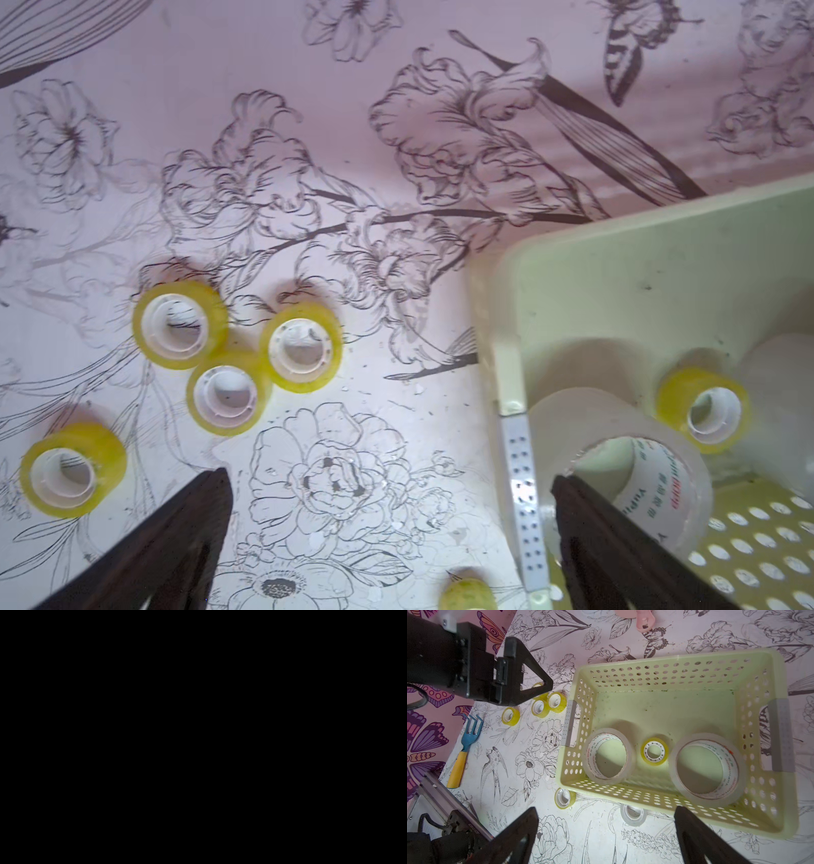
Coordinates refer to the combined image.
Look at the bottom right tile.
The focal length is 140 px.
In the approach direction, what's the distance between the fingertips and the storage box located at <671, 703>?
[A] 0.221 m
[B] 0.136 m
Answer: A
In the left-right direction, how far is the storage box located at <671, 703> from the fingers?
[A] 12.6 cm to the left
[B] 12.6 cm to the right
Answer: B
